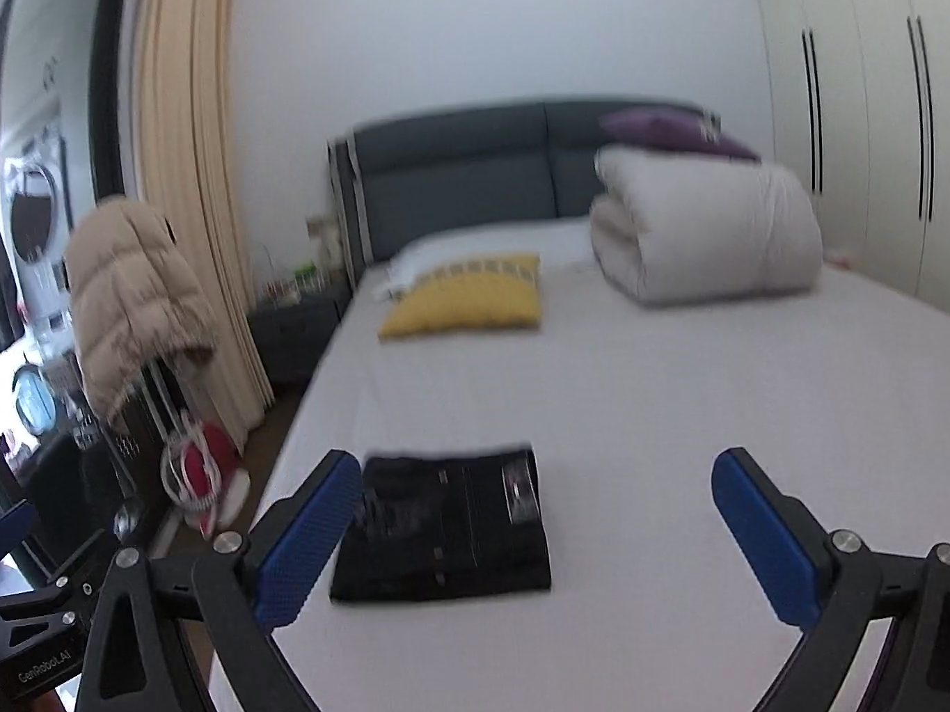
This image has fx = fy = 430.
| greater camera distance (the yellow pillow, the white bed sheet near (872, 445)) | the yellow pillow |
| physical length of the yellow pillow | 38 cm |
